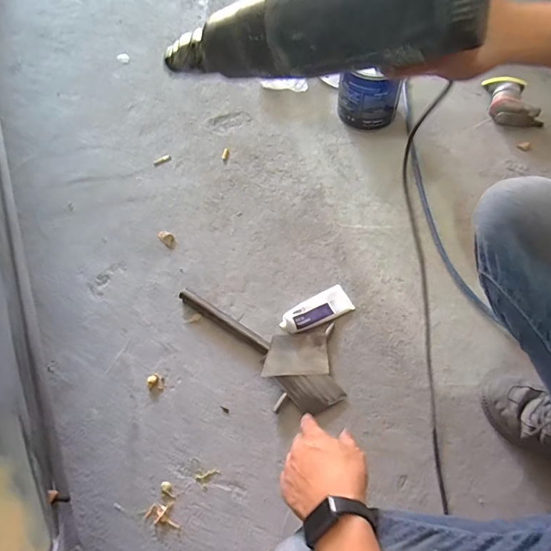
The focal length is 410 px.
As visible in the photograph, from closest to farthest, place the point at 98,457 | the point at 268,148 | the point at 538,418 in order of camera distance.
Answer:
the point at 538,418 < the point at 98,457 < the point at 268,148

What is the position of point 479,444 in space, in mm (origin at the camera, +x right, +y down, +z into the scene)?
(335, 275, 656)

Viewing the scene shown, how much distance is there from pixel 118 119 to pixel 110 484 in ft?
2.614

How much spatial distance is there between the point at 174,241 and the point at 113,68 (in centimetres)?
57.0

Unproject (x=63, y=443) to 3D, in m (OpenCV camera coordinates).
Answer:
(-0.340, 0.270, 0.713)

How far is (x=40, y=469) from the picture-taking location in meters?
0.447

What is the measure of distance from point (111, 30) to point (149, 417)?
41.09 inches

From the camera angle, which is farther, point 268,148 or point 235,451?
point 268,148

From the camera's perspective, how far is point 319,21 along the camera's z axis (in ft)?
0.885

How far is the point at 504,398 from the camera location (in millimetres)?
643

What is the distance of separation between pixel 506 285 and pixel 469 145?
625mm

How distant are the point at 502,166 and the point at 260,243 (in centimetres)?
58.5

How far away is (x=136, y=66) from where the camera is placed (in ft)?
3.585

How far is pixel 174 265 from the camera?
845mm

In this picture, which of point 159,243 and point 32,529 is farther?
point 159,243

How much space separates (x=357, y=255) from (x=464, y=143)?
401 mm

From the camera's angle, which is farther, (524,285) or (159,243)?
(159,243)

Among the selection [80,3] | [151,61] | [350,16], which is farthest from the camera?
[80,3]

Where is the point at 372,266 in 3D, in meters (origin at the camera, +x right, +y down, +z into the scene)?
(0.196, -0.019, 0.803)

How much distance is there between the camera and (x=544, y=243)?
1.266ft

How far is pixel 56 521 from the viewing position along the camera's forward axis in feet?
1.424

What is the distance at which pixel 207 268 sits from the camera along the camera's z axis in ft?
2.739

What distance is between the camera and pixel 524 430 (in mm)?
611
